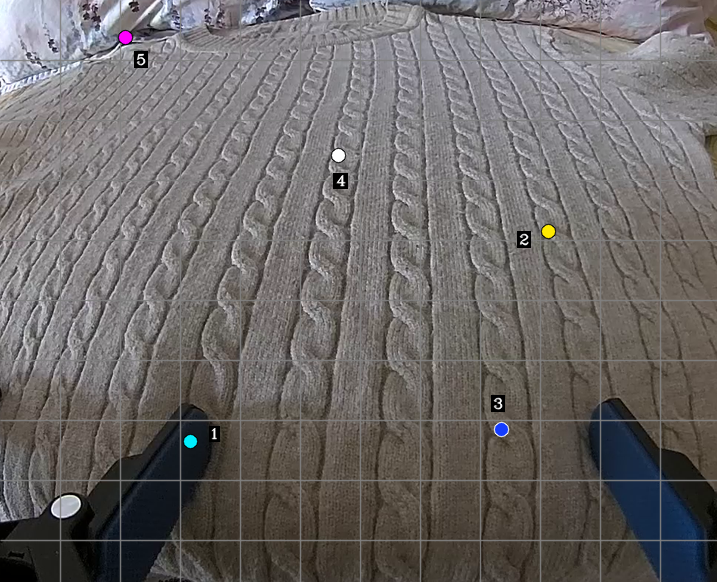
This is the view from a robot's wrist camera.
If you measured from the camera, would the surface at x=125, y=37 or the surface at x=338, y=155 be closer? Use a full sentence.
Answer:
Depth-wise, of the surface at x=125, y=37 and the surface at x=338, y=155, the nearer is the surface at x=338, y=155.
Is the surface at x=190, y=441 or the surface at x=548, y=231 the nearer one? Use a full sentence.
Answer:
Weighing the surface at x=190, y=441 against the surface at x=548, y=231 for camera distance, the nearer is the surface at x=190, y=441.
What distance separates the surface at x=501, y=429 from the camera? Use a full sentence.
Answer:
The distance from the camera to the surface at x=501, y=429 comes out to 10.7cm.
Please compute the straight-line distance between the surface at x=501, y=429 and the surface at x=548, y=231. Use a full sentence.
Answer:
The direct distance between the surface at x=501, y=429 and the surface at x=548, y=231 works out to 8.0cm.
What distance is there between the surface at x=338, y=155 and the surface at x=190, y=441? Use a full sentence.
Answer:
The surface at x=338, y=155 and the surface at x=190, y=441 are 13.7cm apart.
